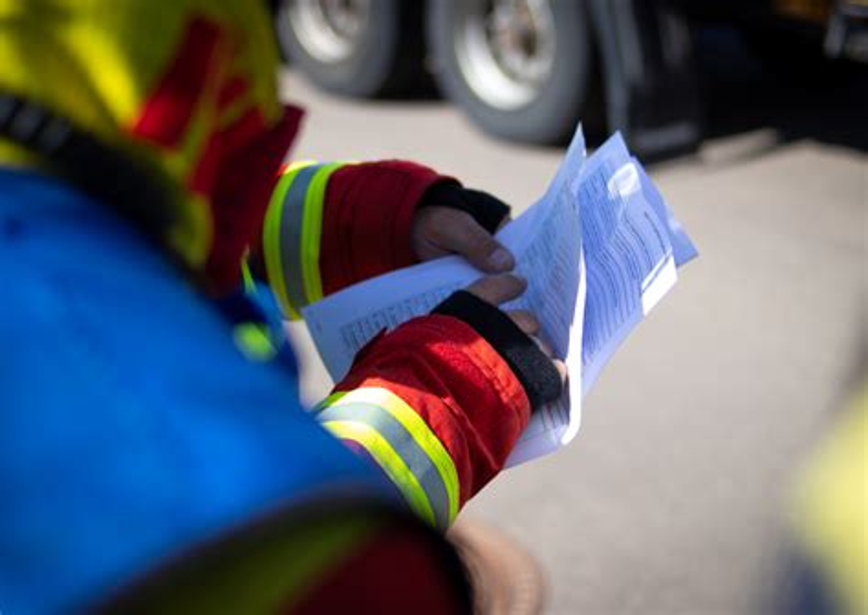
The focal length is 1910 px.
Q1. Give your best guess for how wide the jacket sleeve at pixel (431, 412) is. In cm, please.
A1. approximately 12.9cm

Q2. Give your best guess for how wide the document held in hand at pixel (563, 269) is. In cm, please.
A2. approximately 16.9cm

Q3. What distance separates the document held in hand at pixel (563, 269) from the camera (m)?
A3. approximately 1.478m

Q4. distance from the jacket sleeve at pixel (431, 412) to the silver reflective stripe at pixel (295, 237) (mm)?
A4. approximately 295mm

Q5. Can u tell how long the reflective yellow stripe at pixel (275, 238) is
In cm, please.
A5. approximately 12.3cm

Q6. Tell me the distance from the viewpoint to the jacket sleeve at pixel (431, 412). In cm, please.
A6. approximately 135.1cm

